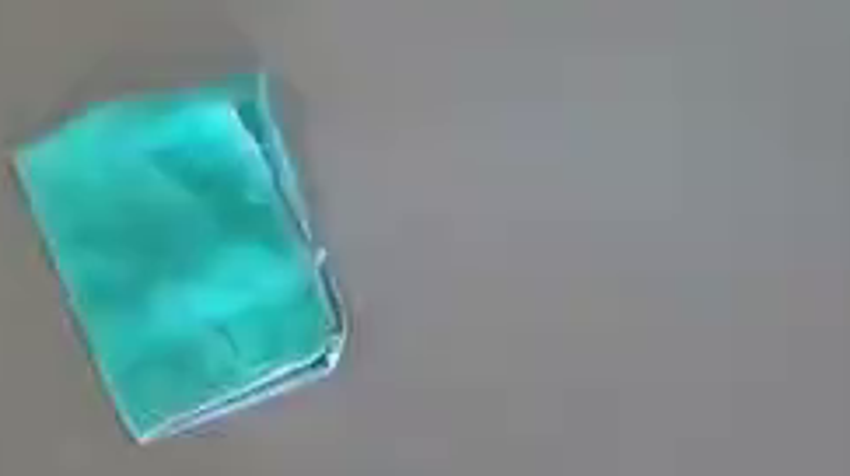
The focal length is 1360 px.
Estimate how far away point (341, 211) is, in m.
0.626
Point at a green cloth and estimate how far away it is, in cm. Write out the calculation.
Position in the image: (169, 208)
Endpoints: (131, 98), (240, 404)
Size in the image = √((240 - 131)² + (404 - 98)²) = 325 px
Actual size ≈ 14.6 cm
Distance from the camera = focal length · actual size / size in the image = 1360 · 14.6 / 325 = 61.1 cm
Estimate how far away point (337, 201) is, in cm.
62.5
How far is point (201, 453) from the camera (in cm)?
64.0
